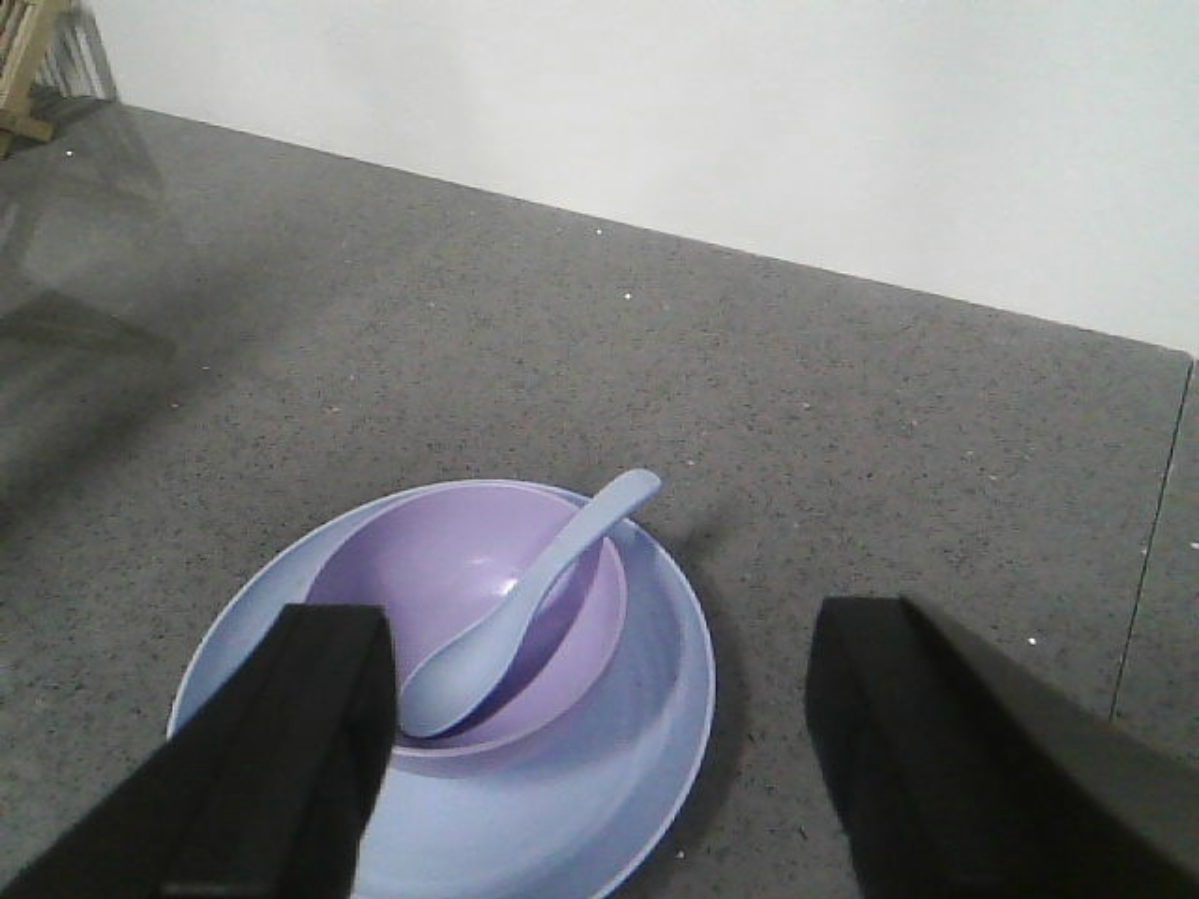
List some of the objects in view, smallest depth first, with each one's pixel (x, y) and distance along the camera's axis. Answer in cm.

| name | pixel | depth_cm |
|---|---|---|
| light blue plate | [576, 817] | 36.1 |
| light blue spoon | [444, 688] | 40.5 |
| purple bowl | [437, 560] | 44.3 |

